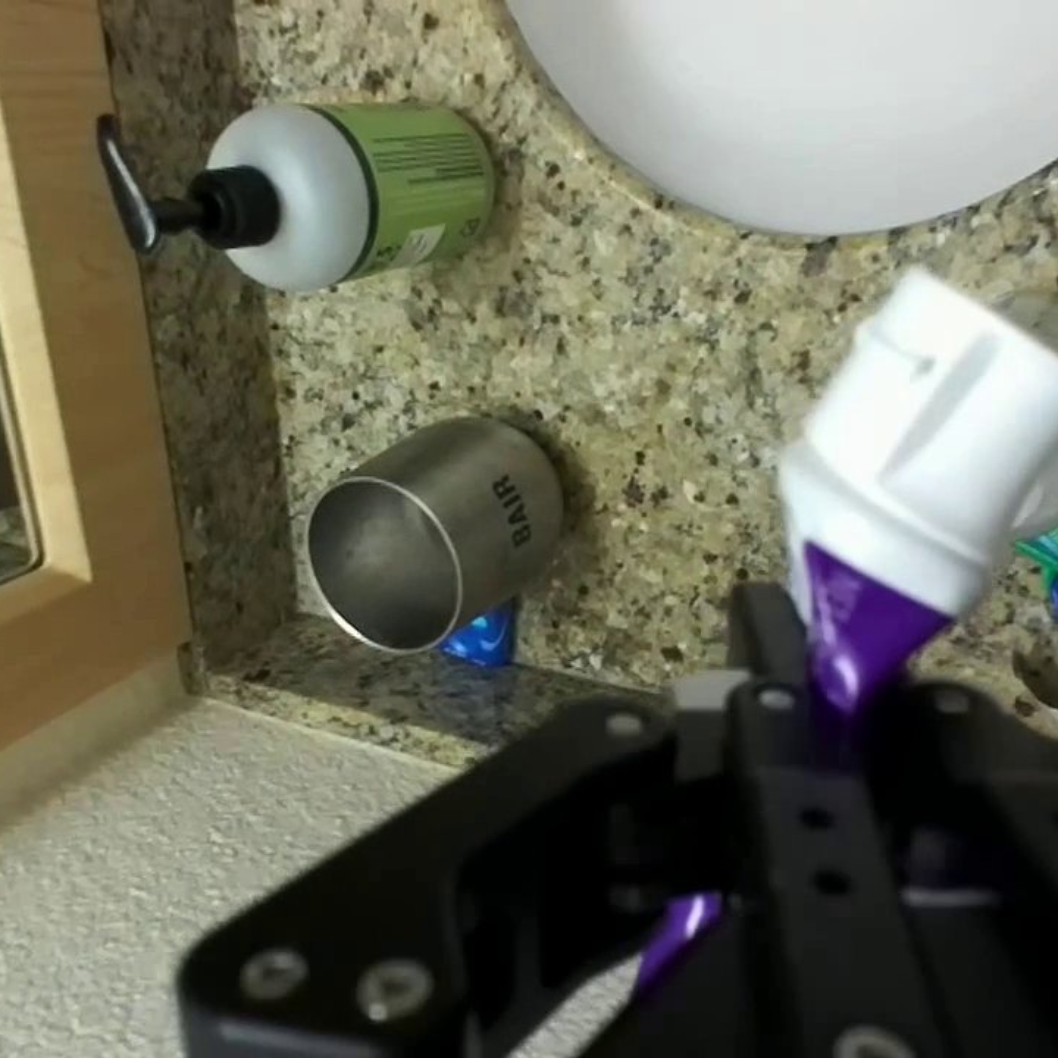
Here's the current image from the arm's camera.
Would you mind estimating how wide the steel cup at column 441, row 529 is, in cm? roughly 8.0cm
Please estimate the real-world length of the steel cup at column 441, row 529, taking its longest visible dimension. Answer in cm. roughly 12.1cm
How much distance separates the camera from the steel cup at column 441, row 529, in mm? roughly 426mm
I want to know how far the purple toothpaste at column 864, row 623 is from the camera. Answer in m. roughly 0.128m
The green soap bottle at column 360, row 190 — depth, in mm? roughly 393mm
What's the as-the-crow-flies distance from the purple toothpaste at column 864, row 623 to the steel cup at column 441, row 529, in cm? roughly 31.4cm
